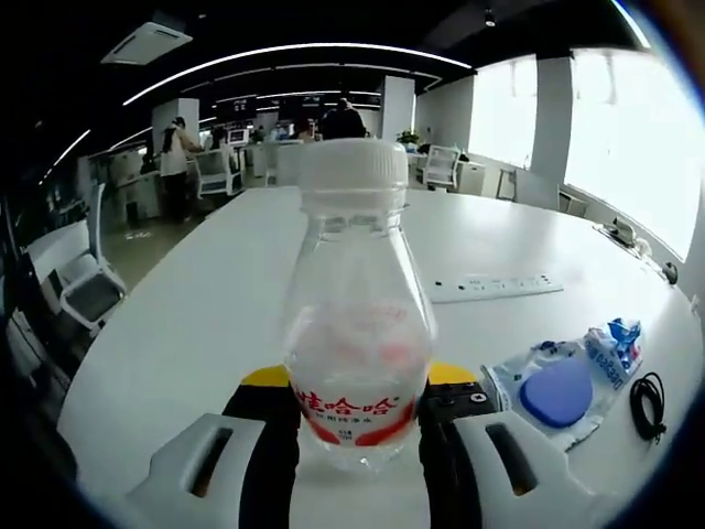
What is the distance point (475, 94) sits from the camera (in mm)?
3121

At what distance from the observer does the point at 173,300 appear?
237 mm

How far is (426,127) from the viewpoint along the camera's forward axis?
16.992 ft

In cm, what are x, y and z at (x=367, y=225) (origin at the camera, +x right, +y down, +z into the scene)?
(0.2, -1.0, 6.3)

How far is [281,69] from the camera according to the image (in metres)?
3.45

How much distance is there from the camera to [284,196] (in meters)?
0.66

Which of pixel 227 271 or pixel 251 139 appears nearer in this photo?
pixel 227 271

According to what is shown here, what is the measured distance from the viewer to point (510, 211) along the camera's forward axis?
701 millimetres

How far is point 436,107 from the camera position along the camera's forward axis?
4.55 m

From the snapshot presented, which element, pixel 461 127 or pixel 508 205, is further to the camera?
pixel 461 127

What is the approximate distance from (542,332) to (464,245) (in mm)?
237

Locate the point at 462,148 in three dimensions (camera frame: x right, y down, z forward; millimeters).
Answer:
(2033, -2248, 3895)

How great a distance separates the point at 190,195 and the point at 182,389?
312.7cm

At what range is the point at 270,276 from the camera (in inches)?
11.97

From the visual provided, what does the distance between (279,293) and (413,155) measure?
3.16m

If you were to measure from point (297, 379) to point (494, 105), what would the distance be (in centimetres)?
437.1

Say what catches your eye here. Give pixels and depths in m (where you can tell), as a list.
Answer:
- coiled black cable (647, 398)
- white table (220, 297): 0.257 m
- white power strip (494, 287): 0.302 m
- clear plastic water bottle (354, 331)
- flat plastic packet (564, 381)

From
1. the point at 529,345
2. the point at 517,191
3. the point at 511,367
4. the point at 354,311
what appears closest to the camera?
the point at 354,311
